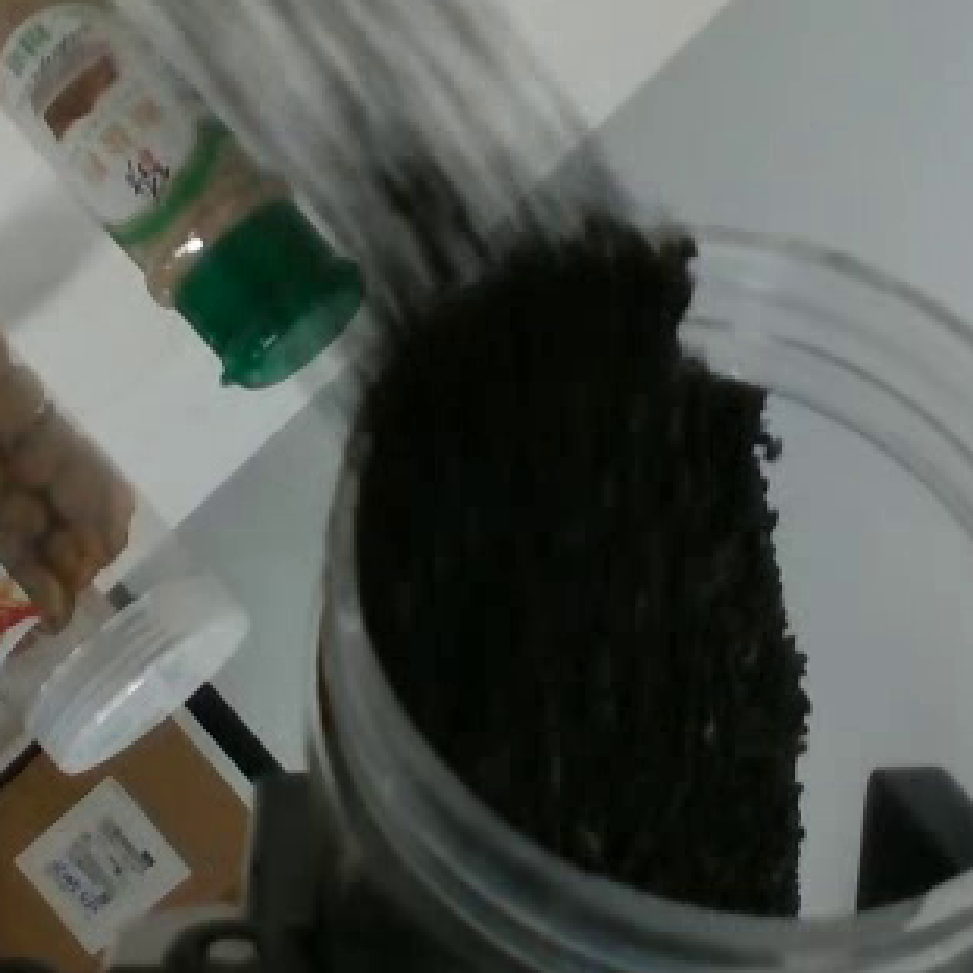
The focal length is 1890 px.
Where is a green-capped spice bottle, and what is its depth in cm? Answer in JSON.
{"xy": [148, 145], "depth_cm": 39.1}
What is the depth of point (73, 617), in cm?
47.8
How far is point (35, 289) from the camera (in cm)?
54.2
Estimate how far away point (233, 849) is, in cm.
134.9
